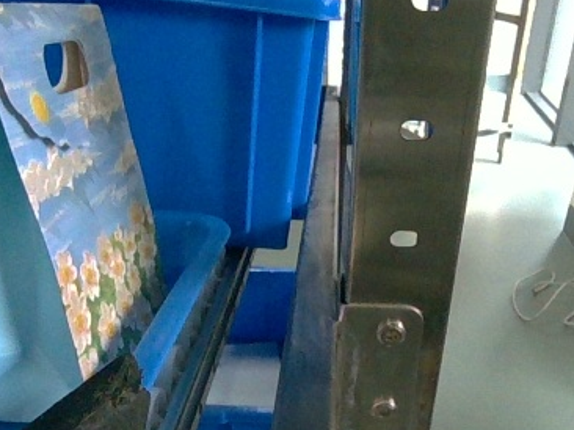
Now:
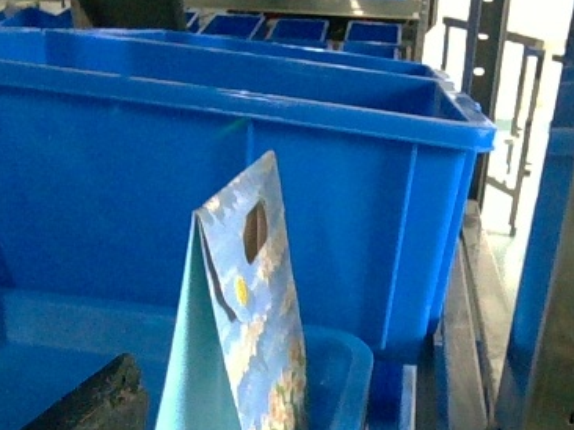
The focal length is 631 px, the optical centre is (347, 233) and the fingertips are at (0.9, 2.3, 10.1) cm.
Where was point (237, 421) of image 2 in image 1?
[41, 236]
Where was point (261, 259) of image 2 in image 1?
[76, 97]
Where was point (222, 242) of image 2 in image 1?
[7, 48]
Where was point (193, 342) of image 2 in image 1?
out of view
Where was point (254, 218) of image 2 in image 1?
[65, 54]
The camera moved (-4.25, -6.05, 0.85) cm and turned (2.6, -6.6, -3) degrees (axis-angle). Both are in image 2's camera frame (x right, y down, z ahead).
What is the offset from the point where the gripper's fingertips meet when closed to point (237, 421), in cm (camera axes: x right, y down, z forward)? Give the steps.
Match in image 1: (41, 236)
Lens distortion: small
Without the rotation = (41, 236) rotated by (-2.6, 6.6, 3) degrees = (126, 250)
Parallax in y = 250 - 421 = -171 px
Pixels from centre = 250 - 233 = 17 px
Depth = (focal length · move down - pixels from centre · move ahead) / parallax = (631 · (-6.05) - 17 · 0.85) / (-171) = (-3817.55 - 14.45) / (-171) = -3832 / (-171) = 22.4 cm
Right of the camera = (x - centre x) · depth / focal length = (237 - 347) · 22.4 / 631 = -3.9 cm
Down from the camera = (y - centre y) · depth / focal length = (421 - 233) · 22.4 / 631 = 6.7 cm
From the fingertips = (right, down, depth) - fingertips = (-3.9, 6.7, 22.4) - (0.9, 2.3, 10.1) = (-4.8, 4.4, 12.3) cm
Is that point where the fingertips would close? no
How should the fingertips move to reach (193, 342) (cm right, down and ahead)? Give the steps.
Match in image 1: out of view, so can't triangulate
Depth ≈ 22.2 cm
Right of the camera = (x - centre x) · depth / focal length = (193 - 347) · 22.2 / 631 = -5.4 cm
Down from the camera = (y - centre y) · depth / focal length = (342 - 233) · 22.2 / 631 = 3.8 cm
From the fingertips = (right, down, depth) - fingertips = (-5.4, 3.8, 22.2) - (0.9, 2.3, 10.1) = (-6.3, 1.5, 12.1) cm
Is that point where the fingertips would close? no
